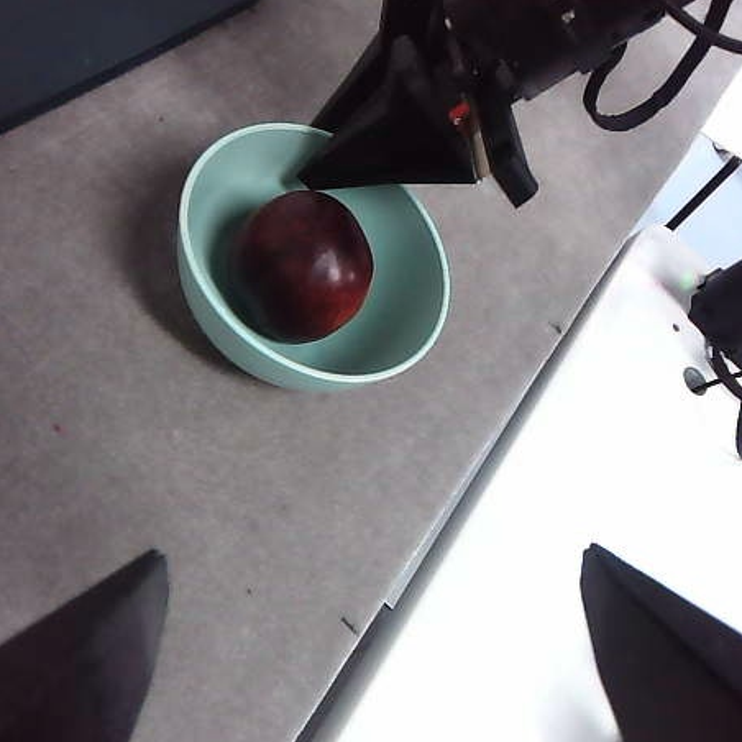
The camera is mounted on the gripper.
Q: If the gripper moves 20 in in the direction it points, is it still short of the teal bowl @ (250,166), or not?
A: Nope.
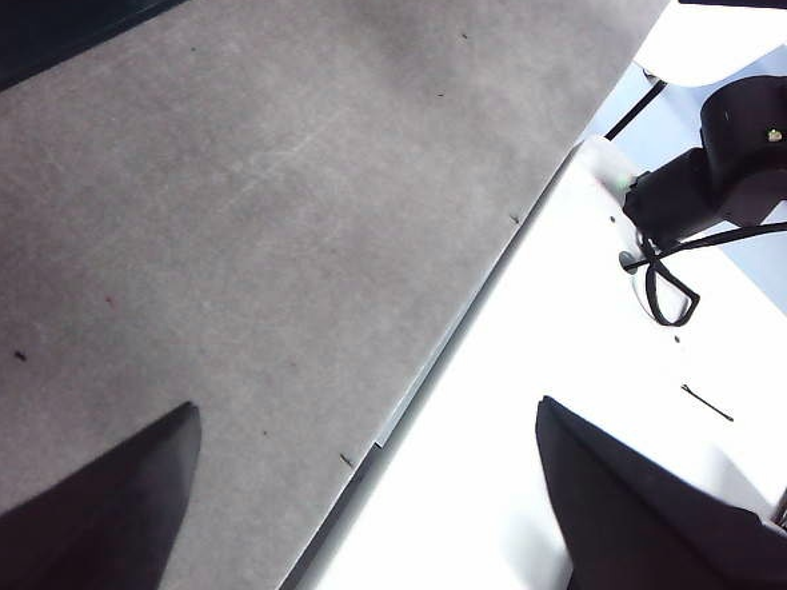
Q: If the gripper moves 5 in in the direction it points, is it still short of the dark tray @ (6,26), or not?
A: Yep.
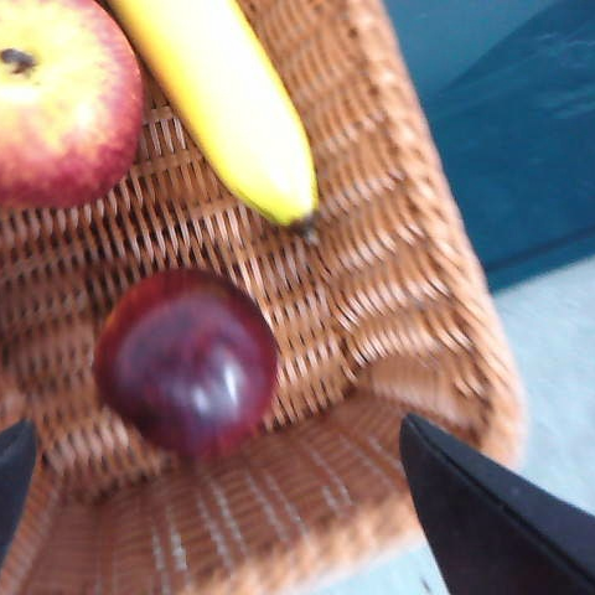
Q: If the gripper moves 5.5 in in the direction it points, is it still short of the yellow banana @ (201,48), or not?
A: Nope.
